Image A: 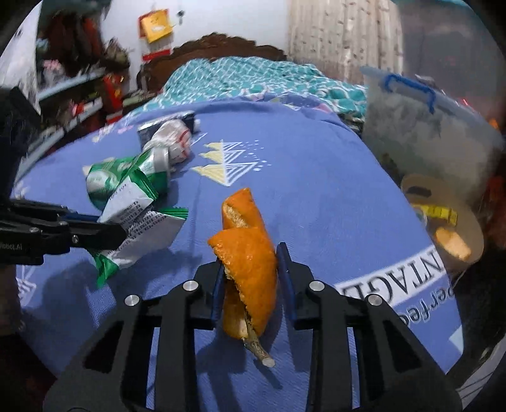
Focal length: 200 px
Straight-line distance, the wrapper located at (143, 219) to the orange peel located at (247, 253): 79 mm.
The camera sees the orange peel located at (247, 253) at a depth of 104 mm.
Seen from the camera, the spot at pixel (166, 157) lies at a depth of 198 mm.
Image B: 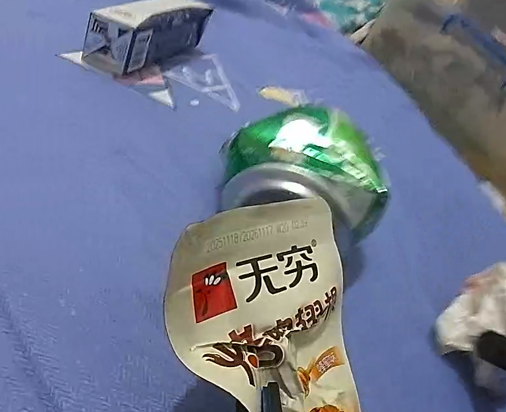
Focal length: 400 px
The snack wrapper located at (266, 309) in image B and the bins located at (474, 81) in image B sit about 684 mm from each other.
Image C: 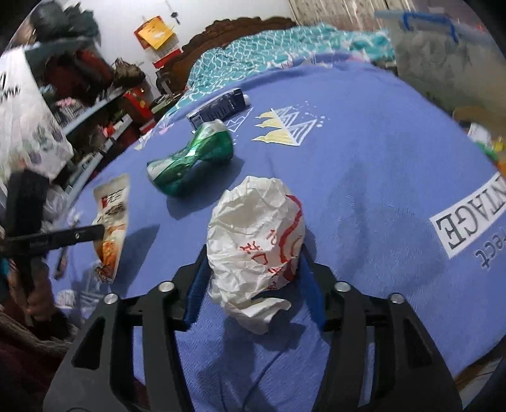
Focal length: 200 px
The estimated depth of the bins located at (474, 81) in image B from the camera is 610 mm.
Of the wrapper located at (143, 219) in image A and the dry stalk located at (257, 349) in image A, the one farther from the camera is the wrapper.
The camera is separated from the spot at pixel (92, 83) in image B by 274 mm.
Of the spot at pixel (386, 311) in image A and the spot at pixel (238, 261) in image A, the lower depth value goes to the spot at pixel (386, 311) in image A.
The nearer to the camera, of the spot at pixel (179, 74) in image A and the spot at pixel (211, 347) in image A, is the spot at pixel (211, 347) in image A.
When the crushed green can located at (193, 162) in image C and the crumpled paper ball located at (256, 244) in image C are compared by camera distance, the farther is the crushed green can.
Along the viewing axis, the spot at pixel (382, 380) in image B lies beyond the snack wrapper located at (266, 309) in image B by 83 mm.
